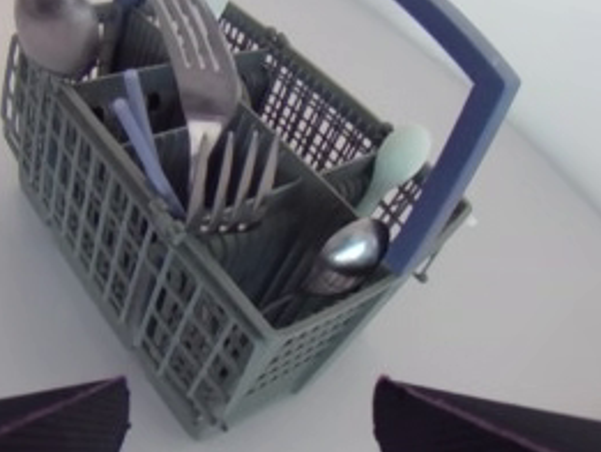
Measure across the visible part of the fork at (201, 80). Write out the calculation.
True size: about 1.9 cm
Edge pixels: (178, 86), (235, 74)
Size in pixels = sqrt((235 - 178)^2 + (86 - 74)^2) = 58 px
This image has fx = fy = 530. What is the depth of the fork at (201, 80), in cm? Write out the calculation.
Depth = focal length * true size / size in pixels = 530 * 1.9 / 58 = 17.4 cm
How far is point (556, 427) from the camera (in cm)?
6.3
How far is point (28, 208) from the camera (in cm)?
31.4
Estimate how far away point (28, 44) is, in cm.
18.1
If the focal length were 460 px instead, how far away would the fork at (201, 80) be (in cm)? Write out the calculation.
Depth = focal length * true size / size in pixels = 460 * 1.9 / 58 = 15.1 cm
